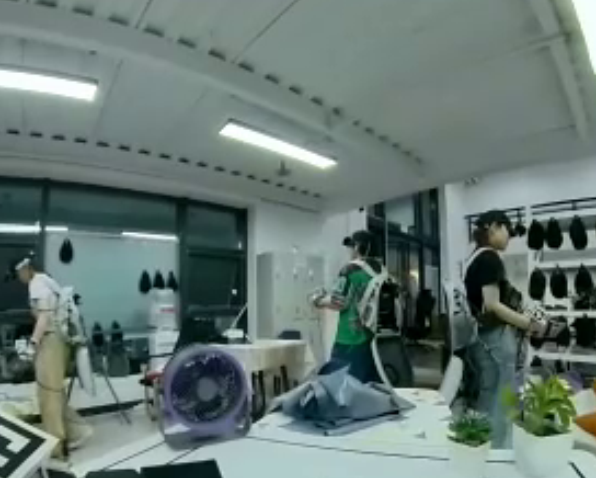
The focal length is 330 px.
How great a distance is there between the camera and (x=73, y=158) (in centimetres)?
331.5

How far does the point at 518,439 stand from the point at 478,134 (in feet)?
11.83

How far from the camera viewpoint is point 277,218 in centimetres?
482.2

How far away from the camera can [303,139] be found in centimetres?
368.4

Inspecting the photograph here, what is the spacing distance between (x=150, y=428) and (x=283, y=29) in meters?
3.29

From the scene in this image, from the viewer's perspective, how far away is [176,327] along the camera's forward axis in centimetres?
357.6

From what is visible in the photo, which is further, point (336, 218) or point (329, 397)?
point (336, 218)

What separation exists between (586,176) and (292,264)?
602.0cm

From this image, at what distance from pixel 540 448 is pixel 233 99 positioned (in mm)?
3207

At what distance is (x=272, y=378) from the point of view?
3126mm

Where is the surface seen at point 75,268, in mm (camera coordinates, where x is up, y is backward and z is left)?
(-218, -3437, 2477)

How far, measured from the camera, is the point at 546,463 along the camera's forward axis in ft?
0.98

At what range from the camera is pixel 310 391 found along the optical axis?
40.02 inches

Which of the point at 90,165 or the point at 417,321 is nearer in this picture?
the point at 90,165

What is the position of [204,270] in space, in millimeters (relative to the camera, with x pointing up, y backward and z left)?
(-394, -4391, 1236)

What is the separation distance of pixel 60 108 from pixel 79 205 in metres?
1.19

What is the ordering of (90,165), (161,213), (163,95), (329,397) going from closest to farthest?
1. (329,397)
2. (163,95)
3. (90,165)
4. (161,213)

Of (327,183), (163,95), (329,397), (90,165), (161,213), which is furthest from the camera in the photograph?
(327,183)

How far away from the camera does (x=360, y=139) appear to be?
338.5 centimetres

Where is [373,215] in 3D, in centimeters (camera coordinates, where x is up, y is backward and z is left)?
(39.3, -536.2, -120.4)

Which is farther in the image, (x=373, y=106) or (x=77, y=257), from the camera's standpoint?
(x=77, y=257)

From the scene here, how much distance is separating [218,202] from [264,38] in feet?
8.80

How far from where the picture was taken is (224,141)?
371.7 centimetres
